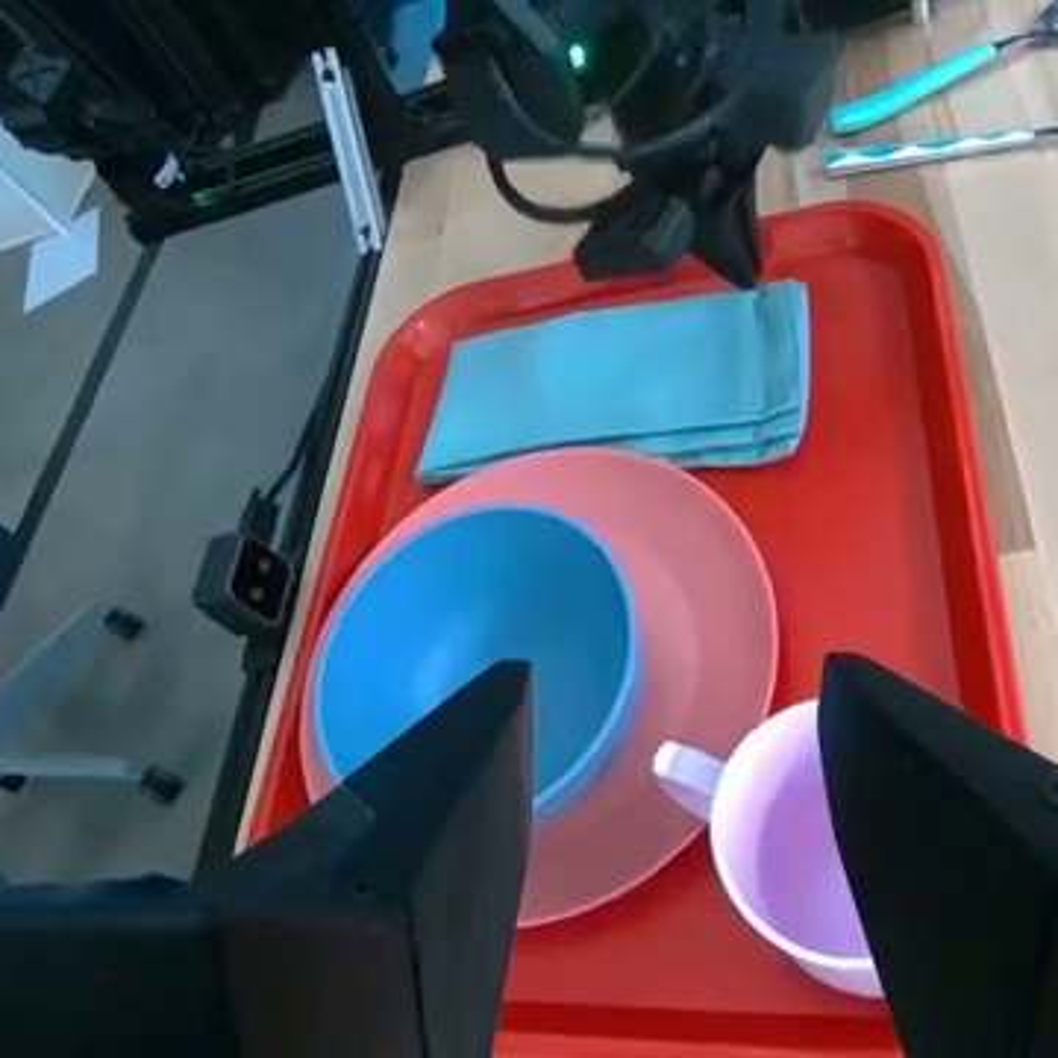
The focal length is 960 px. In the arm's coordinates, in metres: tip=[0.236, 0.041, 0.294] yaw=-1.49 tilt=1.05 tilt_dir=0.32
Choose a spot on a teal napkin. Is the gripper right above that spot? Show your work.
Teal napkin: at (671, 380)
Going straight down, the gripper lands: below the picture
Gap right in the picture ≈ -0.070 m
Gap up in the picture ≈ 0.341 m
Picture right, in the arm's axes = (cos(yaw), sin(yaw)) = (cos(-1.49), sin(-1.49)) = (0.081, -0.997)
Picture up, in the arm's axes = (-sin(yaw), cos(yaw)) = (0.997, 0.081)
Move = gap right × picture right + gap up × picture up = -0.070 × (0.081, -0.997) + 0.341 × (0.997, 0.081) = (0.334, 0.097) m
Target = tip + move = (0.236, 0.041) + (0.334, 0.097) = (0.570, 0.138) m
Length of the move = √(0.334² + 0.097²) = 0.348 m
Lined up (within 0.02 m)? 0.348 ≥ 0.02, so no
